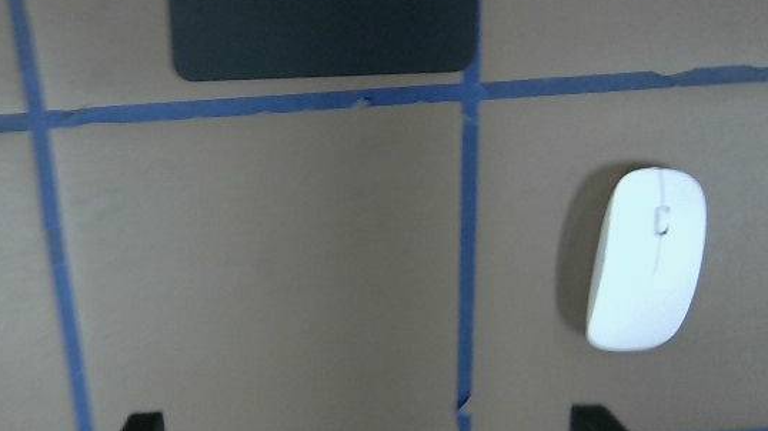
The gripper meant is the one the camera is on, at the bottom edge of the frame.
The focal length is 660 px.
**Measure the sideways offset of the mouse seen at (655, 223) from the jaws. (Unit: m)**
Right 0.179 m

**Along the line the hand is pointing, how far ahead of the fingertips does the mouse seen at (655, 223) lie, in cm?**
21.2 cm

